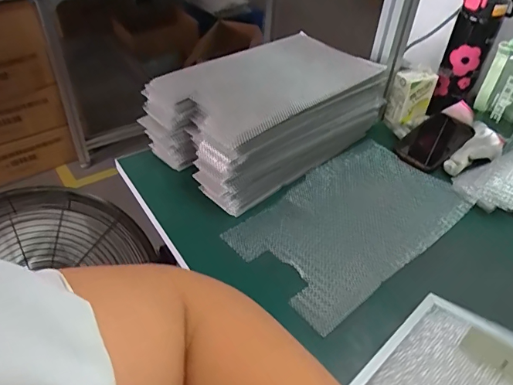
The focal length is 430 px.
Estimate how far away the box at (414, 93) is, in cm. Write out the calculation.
Opposite edges: (419, 69), (400, 124)
Real size ~ 10.8 cm
Size in pixels = sqrt((419 - 400)**2 + (124 - 69)**2) = 58 px
Depth = focal length * real size / size in pixels = 430 * 10.8 / 58 = 80.1 cm
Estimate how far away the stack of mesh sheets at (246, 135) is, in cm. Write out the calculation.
Opposite edges: (174, 170), (357, 57)
Real size ~ 36.9 cm
Size in pixels = sqrt((357 - 174)**2 + (170 - 57)**2) = 215 px
Depth = focal length * real size / size in pixels = 430 * 36.9 / 215 = 73.8 cm
